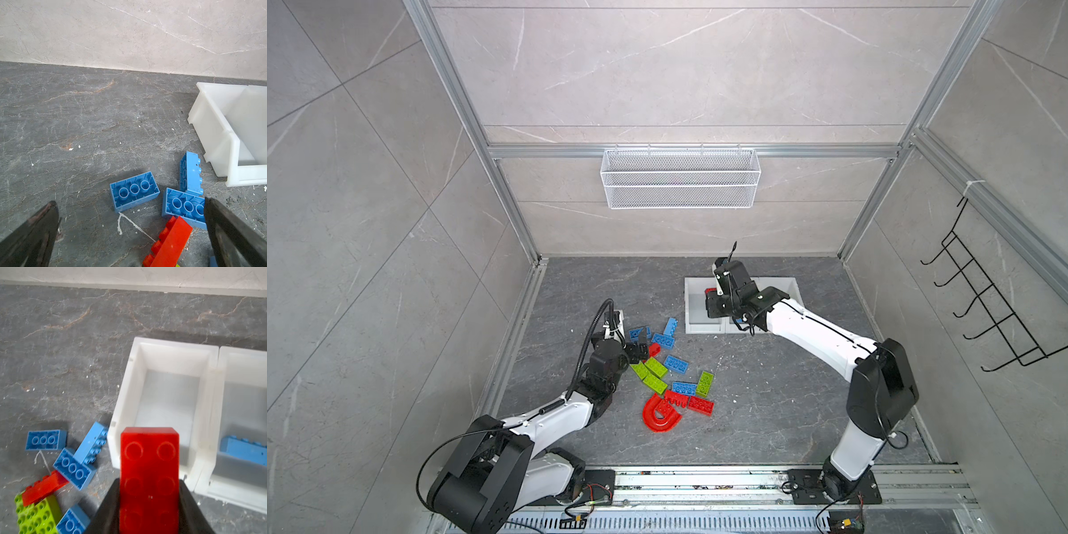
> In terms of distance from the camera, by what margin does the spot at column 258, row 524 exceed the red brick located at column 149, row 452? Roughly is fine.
My estimate is 113 millimetres.
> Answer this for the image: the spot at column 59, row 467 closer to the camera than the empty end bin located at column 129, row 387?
No
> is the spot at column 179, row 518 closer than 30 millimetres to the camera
No
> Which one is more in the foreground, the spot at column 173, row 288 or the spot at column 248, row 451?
the spot at column 248, row 451
